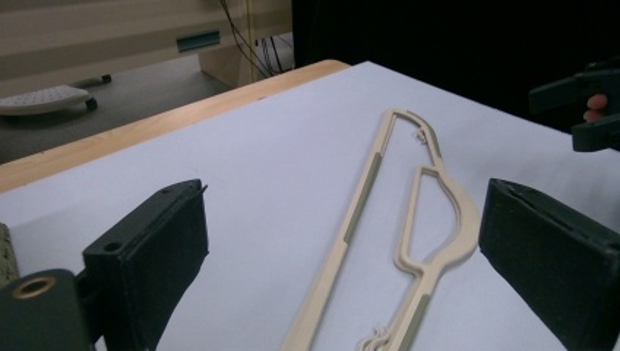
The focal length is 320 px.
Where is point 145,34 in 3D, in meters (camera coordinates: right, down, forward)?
(-0.670, -0.574, 1.280)

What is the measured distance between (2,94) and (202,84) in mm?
966

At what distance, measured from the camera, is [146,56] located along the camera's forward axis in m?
1.33

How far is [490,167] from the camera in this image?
1.306 feet

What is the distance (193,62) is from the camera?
2.17 metres

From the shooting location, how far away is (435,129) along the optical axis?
18.28 inches

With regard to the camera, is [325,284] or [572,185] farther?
[572,185]

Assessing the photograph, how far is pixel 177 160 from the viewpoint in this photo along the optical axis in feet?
1.26

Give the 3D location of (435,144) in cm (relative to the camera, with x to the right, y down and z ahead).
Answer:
(16.9, -4.3, 43.0)

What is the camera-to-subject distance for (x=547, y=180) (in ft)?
1.25

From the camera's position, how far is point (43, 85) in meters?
1.14

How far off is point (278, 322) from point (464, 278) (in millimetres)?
162

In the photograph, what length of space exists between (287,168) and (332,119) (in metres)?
0.14

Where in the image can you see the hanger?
(467,228)

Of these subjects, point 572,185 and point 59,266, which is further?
point 572,185

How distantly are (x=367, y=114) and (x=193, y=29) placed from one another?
122.6cm

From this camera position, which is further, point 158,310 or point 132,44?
point 132,44

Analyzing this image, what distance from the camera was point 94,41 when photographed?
46.42 inches
